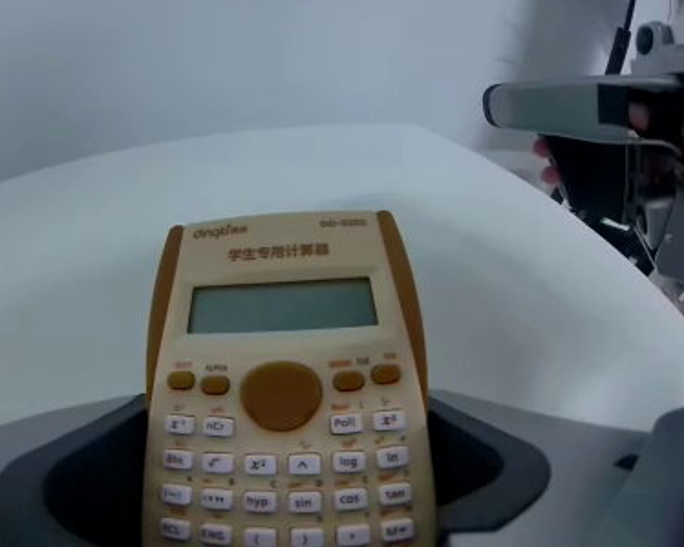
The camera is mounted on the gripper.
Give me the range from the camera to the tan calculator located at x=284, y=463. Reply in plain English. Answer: Somewhere near 0.07m.
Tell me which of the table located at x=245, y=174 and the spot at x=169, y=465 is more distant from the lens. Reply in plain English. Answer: The table located at x=245, y=174 sits farther back.
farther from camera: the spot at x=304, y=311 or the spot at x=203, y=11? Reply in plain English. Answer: The more distant is the spot at x=203, y=11.
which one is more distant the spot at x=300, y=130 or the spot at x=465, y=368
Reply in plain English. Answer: Farther: the spot at x=300, y=130
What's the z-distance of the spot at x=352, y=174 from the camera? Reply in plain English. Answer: The depth is 0.30m.
